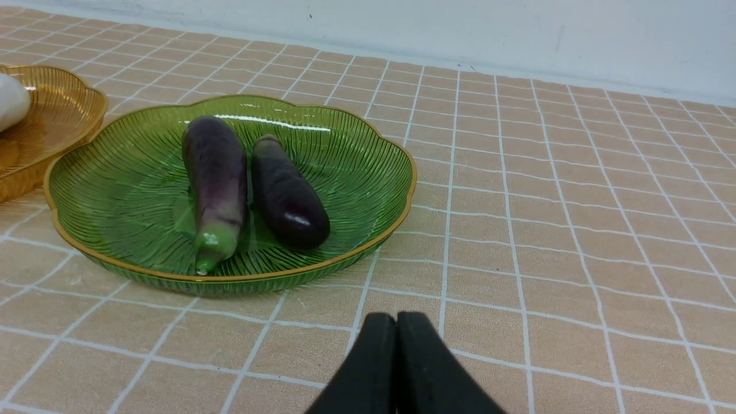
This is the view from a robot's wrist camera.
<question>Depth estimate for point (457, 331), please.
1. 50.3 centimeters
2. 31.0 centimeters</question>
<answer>2</answer>
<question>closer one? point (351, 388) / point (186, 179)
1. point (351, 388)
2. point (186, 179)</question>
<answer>1</answer>
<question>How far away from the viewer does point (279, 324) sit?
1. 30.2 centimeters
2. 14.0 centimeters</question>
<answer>1</answer>
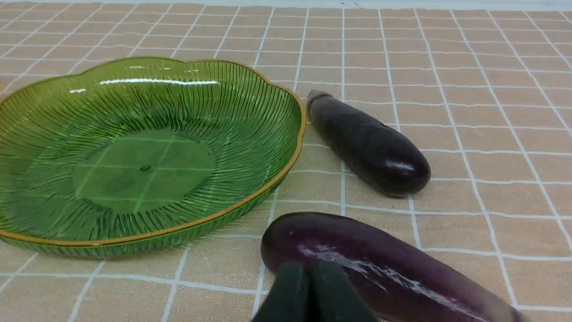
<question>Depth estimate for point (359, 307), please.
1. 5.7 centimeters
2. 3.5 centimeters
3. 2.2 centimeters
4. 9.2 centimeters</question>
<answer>4</answer>
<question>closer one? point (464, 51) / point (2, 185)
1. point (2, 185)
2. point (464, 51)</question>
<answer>1</answer>
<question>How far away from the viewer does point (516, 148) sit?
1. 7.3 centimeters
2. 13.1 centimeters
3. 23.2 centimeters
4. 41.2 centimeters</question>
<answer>4</answer>
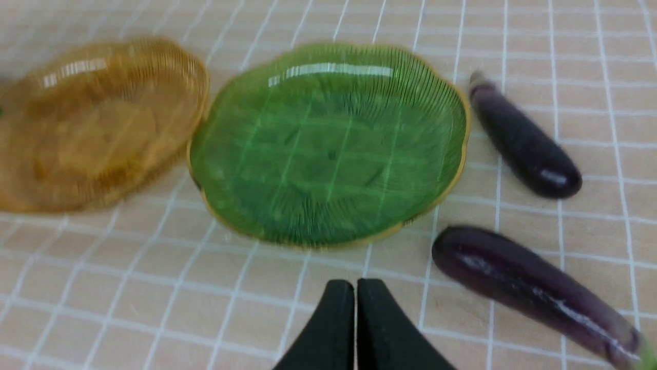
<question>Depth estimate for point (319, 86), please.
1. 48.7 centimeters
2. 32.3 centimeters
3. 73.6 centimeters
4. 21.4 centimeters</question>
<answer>1</answer>
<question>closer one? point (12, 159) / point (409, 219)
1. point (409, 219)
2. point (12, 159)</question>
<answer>1</answer>
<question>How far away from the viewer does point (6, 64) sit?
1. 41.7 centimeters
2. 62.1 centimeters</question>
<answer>2</answer>
